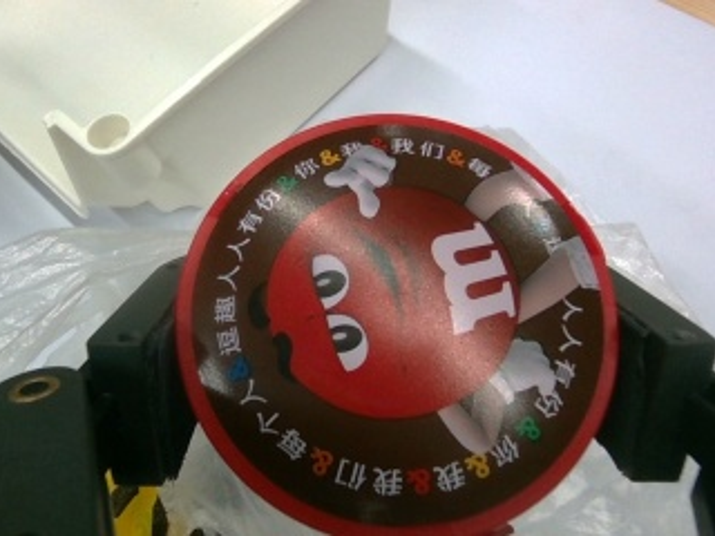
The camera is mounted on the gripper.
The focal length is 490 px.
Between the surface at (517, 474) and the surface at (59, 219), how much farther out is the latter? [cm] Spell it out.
Eighteen centimetres.

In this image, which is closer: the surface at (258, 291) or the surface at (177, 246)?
The surface at (258, 291).

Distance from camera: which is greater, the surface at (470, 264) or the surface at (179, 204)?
The surface at (179, 204).

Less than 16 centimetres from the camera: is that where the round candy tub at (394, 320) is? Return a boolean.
True

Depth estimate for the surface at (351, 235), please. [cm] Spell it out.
Eight centimetres.

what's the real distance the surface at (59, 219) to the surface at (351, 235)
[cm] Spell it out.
Twenty-three centimetres.

